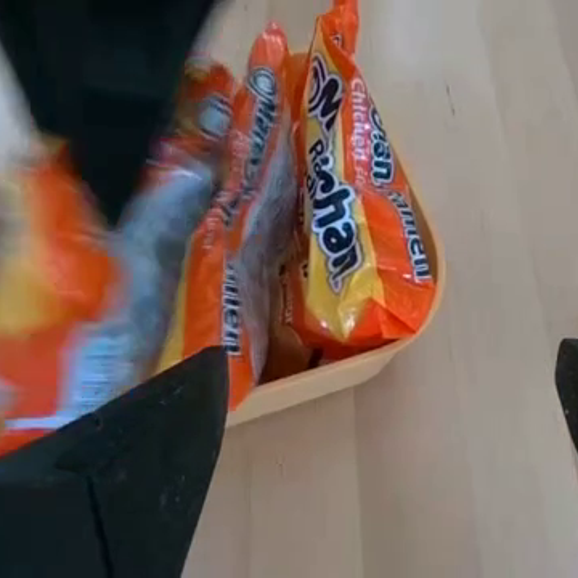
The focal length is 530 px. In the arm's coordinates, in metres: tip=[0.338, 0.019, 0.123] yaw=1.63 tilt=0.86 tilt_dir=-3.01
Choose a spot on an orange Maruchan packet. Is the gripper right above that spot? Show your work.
Orange Maruchan packet: at (362, 270)
Spot straight below the gripper: (386, 478)
Offset right in the picture ≈ -0.006 m
Offset up in the picture ≈ 0.047 m
Picture right, in the arm's axes = (cos(yaw), sin(yaw)) = (cos(1.63), sin(1.63)) = (-0.059, 0.998)
Picture up, in the arm's axes = (-sin(yaw), cos(yaw)) = (-0.998, -0.059)
Move = offset right × picture right + offset up × picture up = -0.006 × (-0.059, 0.998) + 0.047 × (-0.998, -0.059) = (-0.047, -0.009) m
Target = tip + move = (0.338, 0.019) + (-0.047, -0.009) = (0.291, 0.010) m
Distance to move = √((-0.047)² + (-0.009)²) = 0.048 m
Lined up (within 0.02 m)? 0.048 ≥ 0.02, so no
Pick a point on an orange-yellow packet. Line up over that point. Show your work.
Orange-yellow packet: at (76, 329)
Spot straight below the gripper: (386, 478)
Offset right in the picture ≈ -0.081 m
Offset up in the picture ≈ 0.020 m
Picture right, in the arm's axes = (cos(yaw), sin(yaw)) = (cos(1.63), sin(1.63)) = (-0.059, 0.998)
Picture up, in the arm's axes = (-sin(yaw), cos(yaw)) = (-0.998, -0.059)
Move = offset right × picture right + offset up × picture up = -0.081 × (-0.059, 0.998) + 0.020 × (-0.998, -0.059) = (-0.015, -0.082) m
Target = tip + move = (0.338, 0.019) + (-0.015, -0.082) = (0.323, -0.063) m
Distance to move = √((-0.015)² + (-0.082)²) = 0.083 m
Lined up already (within 0.02 m)? 0.083 ≥ 0.02, so no
